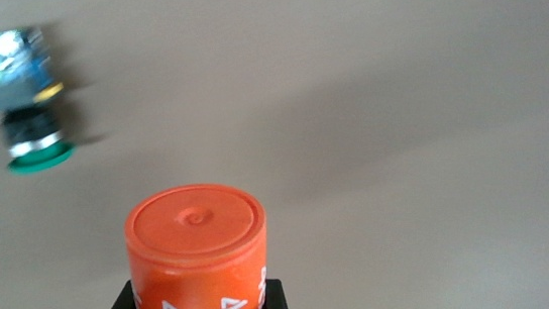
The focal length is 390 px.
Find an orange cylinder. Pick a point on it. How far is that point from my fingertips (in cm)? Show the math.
Where the fingertips would meet: pixel (204, 299), depth ≈ 16.4 cm
Orange cylinder: pixel (196, 237), depth ≈ 11.9 cm
Ahead = object depth - fingertip depth = 11.9 - 16.4 = -4.5 cm
Right of the fingertips ≈ 0.0 cm
Down from the fingertips ≈ -3.6 cm
Straight-line distance = √(ahead² + right² + down²) = √((-4.5)² + 0.0² + (-3.6)²) = 5.8 cm
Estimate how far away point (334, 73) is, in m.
0.247
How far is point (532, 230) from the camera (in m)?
0.318
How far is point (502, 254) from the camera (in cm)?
32.6
